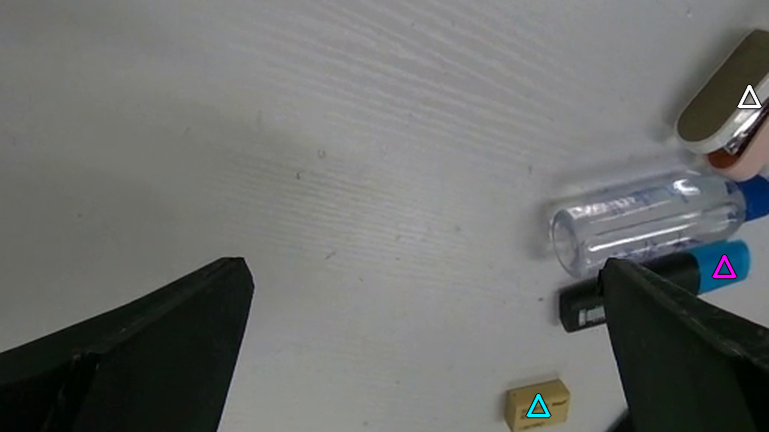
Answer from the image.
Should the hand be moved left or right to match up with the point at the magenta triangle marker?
Right.
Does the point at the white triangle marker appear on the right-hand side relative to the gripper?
Yep.
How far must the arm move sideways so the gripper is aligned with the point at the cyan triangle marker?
5.4cm to the right.
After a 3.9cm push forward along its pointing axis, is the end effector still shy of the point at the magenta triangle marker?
Yep.
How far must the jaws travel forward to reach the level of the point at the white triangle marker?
10.7cm.
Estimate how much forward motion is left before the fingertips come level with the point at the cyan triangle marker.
3.3cm.
